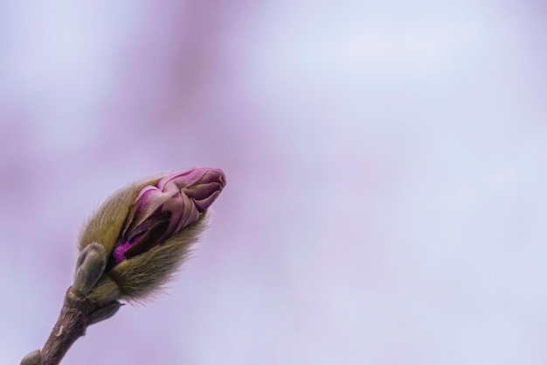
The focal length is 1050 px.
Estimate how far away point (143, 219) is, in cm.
21.3
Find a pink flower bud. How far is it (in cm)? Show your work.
Pixel: (167, 209)
Edges: (112, 254), (219, 169)
Apparent span = √((219 − 112)² + (254 − 169)²) = 137 px
Real span ≈ 2.8 cm
Depth = focal length × real span ÷ apparent span = 1050 × 2.8 ÷ 137 = 21.5 cm
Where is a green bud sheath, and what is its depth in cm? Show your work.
Pixel: (143, 235)
Edges: (80, 292), (220, 170)
Apparent span = √((220 − 80)² + (292 − 170)²) = 186 px
Real span ≈ 3.8 cm
Depth = focal length × real span ÷ apparent span = 1050 × 3.8 ÷ 186 = 21.5 cm
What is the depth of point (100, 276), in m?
0.213
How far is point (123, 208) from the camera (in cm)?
21.5
